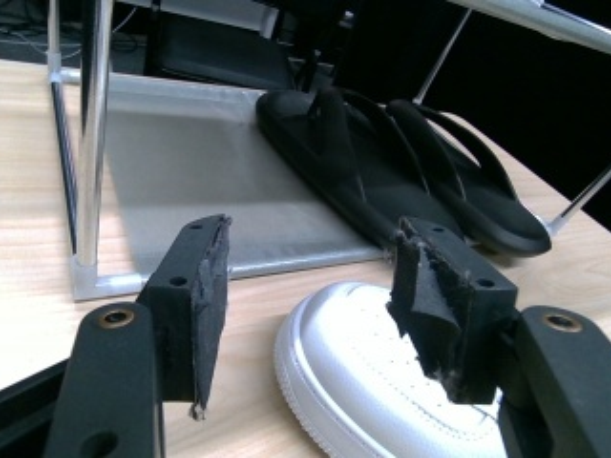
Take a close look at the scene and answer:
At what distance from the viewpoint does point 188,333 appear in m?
0.073

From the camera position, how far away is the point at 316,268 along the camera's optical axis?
305mm

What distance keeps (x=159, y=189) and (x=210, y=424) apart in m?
0.175

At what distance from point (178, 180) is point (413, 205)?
193mm

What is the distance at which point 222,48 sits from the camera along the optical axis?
116.4cm

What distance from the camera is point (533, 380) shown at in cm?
6.5

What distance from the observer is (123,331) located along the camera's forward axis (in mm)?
63

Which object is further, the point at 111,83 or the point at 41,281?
the point at 111,83

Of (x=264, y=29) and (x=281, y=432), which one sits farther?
(x=264, y=29)

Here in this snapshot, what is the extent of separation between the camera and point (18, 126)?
30.5cm

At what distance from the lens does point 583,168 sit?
1.069m

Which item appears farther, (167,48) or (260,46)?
(260,46)

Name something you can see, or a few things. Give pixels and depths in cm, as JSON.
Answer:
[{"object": "rack post", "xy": [94, 144], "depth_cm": 16.1}]

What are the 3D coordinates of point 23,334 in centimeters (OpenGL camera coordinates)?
(-13.8, -5.2, -19.3)

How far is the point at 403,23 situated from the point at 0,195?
1528 mm

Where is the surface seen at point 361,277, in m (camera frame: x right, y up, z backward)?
(0.042, -0.037, -0.316)

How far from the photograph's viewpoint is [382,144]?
41.8cm

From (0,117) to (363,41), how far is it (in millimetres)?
1556
